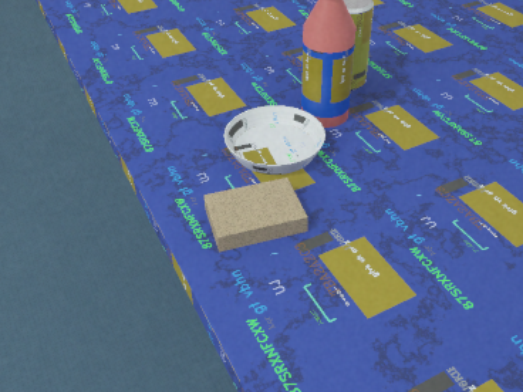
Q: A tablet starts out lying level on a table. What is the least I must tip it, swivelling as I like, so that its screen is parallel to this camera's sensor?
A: 48°.
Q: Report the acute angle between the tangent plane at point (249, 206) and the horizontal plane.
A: 0°.
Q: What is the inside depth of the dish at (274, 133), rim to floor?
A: 2.1cm.
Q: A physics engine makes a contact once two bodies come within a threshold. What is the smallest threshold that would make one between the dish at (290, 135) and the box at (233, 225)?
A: 2.0cm.
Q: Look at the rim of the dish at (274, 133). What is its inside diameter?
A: 11.9cm.
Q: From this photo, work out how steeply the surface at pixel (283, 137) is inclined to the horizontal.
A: 0°.
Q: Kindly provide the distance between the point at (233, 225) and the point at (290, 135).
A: 18.7cm.
